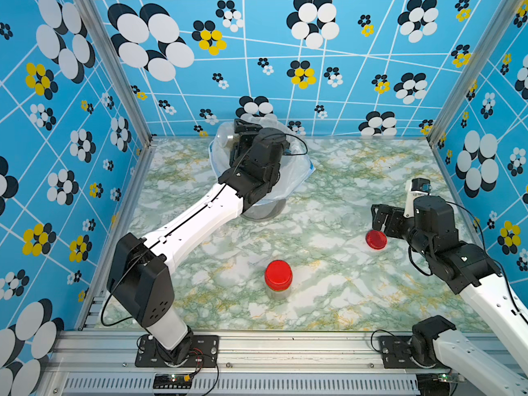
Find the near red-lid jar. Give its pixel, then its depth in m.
(278, 274), 0.753 m
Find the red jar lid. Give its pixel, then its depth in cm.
(377, 240), 92.9 cm
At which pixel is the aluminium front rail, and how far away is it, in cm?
(246, 365), 74.1 cm
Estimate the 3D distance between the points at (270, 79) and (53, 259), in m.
0.83
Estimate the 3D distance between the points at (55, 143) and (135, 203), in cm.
36.9
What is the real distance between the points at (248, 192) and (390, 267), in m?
0.58
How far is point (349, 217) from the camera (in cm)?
99.6
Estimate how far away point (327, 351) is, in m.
0.76
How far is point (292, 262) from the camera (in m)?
0.90
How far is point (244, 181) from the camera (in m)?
0.58
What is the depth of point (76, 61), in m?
0.84
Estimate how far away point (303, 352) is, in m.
0.77
